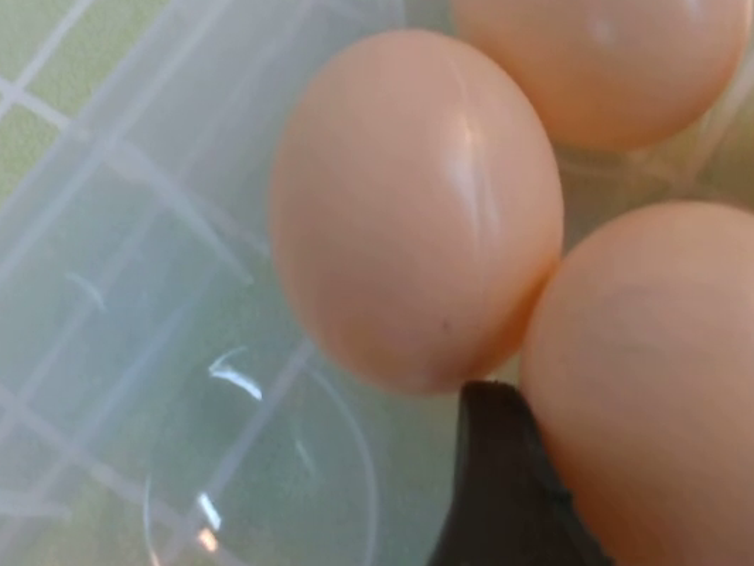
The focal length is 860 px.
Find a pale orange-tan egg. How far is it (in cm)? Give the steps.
Position in the image: (416, 205)
Opposite edges: (342, 364), (485, 57)
Size in pixels = √((485 - 342)² + (364 - 57)²) = 339 px
Actual size ≈ 4.6 cm
Distance from the camera = focal length · actual size / size in pixels = 860 · 4.6 / 339 = 11.7 cm
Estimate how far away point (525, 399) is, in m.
0.108
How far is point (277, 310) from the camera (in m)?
0.155
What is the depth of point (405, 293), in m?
0.109
